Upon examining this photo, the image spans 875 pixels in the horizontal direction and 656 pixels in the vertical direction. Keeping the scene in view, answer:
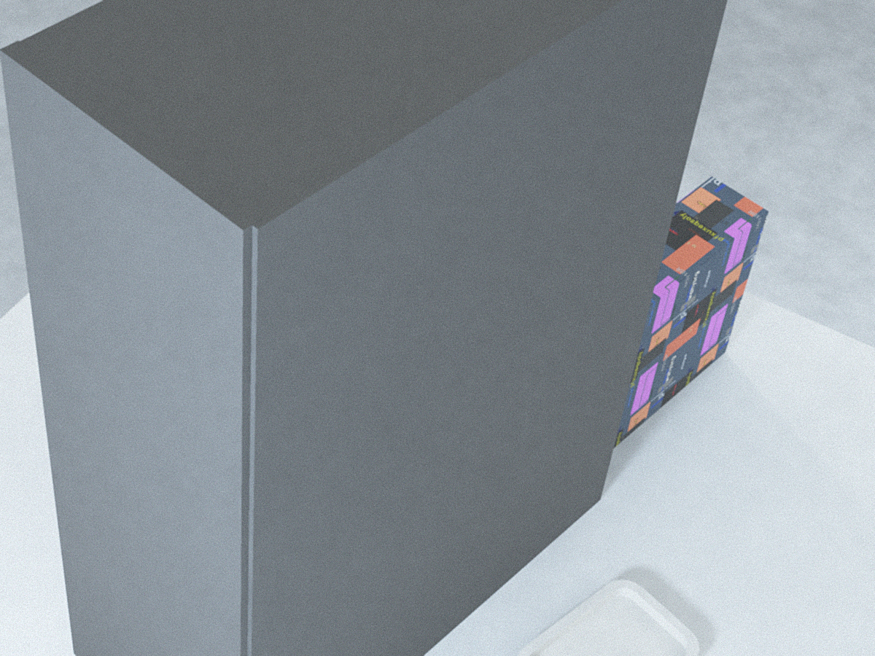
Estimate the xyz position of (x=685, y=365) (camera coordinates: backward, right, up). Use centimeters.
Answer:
(-147.3, 21.5, -3.3)

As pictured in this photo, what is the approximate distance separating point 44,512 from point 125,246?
0.535 meters

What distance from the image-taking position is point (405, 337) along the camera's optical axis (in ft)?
3.173

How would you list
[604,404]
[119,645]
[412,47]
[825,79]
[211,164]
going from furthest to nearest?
[825,79], [604,404], [119,645], [412,47], [211,164]

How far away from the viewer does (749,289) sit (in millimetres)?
2539

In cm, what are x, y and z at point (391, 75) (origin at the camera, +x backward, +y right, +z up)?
(-87.7, -2.4, 13.1)

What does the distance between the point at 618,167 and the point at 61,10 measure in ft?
6.559

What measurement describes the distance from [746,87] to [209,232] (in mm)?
2199

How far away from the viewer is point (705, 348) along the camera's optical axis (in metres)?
1.489

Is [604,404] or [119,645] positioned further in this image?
[604,404]

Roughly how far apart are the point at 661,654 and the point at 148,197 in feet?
2.135

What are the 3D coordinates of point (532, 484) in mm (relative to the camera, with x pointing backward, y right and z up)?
(-1264, 71, -117)

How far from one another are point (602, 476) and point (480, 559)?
16.1 cm

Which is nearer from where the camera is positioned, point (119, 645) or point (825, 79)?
point (119, 645)

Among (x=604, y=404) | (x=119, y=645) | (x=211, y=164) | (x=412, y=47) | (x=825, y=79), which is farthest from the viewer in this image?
(x=825, y=79)

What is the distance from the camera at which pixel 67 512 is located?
3.695 feet

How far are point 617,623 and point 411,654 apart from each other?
169mm

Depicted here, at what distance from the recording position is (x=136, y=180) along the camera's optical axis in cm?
83.3

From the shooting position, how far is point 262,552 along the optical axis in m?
0.982

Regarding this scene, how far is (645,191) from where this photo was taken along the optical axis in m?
1.118

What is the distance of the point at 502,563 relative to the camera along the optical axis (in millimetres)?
1311

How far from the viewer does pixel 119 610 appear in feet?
3.777

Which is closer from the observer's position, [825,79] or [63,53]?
[63,53]
